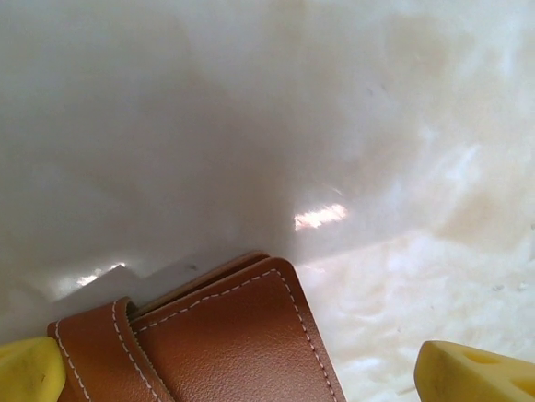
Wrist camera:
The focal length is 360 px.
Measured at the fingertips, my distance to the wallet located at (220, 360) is 0.2 inches.
